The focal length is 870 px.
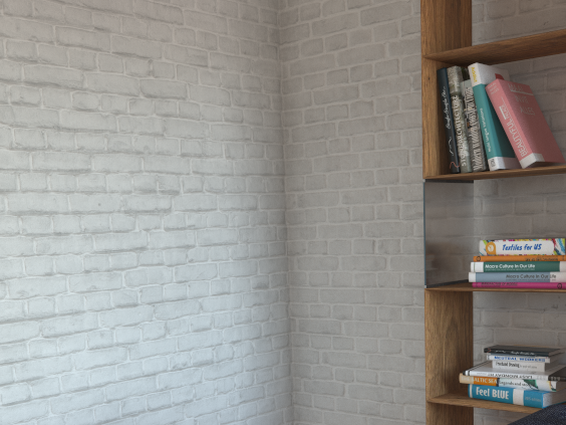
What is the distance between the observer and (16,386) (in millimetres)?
3059

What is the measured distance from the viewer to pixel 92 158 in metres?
3.39

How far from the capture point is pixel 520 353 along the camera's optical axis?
3138 mm

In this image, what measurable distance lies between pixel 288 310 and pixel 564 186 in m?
1.45

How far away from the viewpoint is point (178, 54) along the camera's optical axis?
3.75 metres

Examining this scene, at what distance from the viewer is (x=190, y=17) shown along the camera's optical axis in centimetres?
381

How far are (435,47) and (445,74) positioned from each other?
0.11 metres

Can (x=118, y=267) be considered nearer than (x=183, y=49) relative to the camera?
Yes

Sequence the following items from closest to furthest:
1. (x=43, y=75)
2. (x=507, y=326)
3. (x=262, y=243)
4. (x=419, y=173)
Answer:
(x=43, y=75) → (x=507, y=326) → (x=419, y=173) → (x=262, y=243)

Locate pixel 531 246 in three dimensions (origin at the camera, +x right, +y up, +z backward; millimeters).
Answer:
(861, -120, -3068)

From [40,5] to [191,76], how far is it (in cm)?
74

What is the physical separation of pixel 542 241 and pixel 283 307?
1.49 m

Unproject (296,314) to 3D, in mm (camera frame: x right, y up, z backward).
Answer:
(66, -490, -4205)

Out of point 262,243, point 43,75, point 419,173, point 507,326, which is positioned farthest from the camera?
point 262,243

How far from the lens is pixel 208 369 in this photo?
12.4ft

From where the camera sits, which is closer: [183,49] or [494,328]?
[494,328]

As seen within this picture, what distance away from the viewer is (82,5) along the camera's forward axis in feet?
11.2

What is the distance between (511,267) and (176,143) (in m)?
1.46

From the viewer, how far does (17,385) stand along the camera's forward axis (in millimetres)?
3061

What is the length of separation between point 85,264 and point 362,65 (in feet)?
4.91

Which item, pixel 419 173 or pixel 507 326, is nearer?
pixel 507 326

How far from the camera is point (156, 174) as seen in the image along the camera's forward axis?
3.62 metres

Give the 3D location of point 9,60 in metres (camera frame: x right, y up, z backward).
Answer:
(-0.94, 0.51, -3.15)
